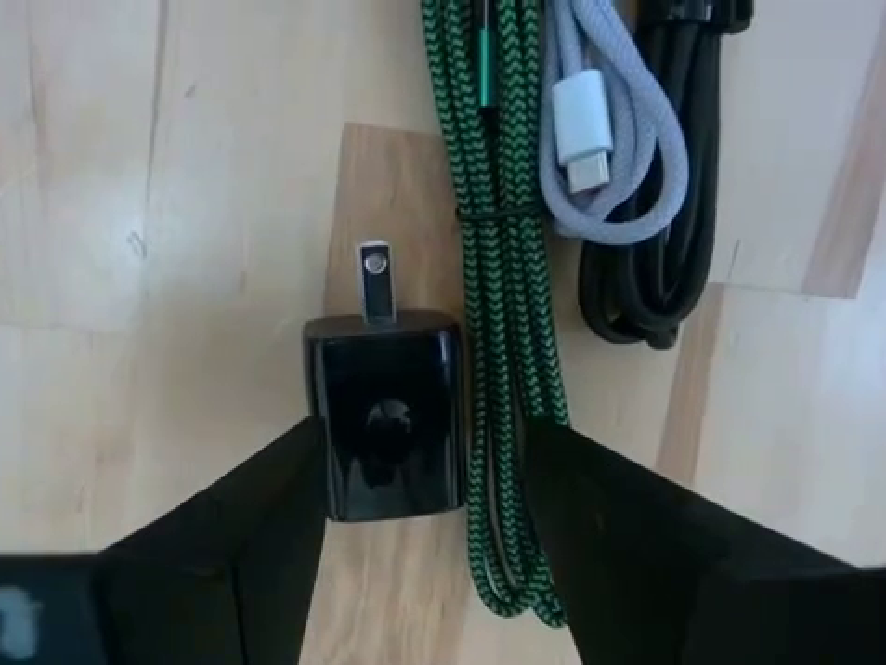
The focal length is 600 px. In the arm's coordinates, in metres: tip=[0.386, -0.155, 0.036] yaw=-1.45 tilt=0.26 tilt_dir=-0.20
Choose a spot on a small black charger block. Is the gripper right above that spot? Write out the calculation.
Small black charger block: at (383, 426)
Going straight down, the gripper lands at: (425, 434)
Error right in the picture: about -0.008 m
Error up in the picture: about 0.002 m
Picture right, in the arm's axes = (cos(yaw), sin(yaw)) = (cos(-1.45), sin(-1.45)) = (0.121, -0.993)
Picture up, in the arm's axes = (-sin(yaw), cos(yaw)) = (0.993, 0.121)
Move = error right * picture right + error up * picture up = -0.008 * (0.121, -0.993) + 0.002 * (0.993, 0.121) = (0.001, 0.008) m
Target = tip + move = (0.386, -0.155) + (0.001, 0.008) = (0.387, -0.147) m
Length of the move = sqrt(0.001^2 + 0.008^2) = 0.008 m
Lined up (within 0.02 m)? 0.008 < 0.02, so yes
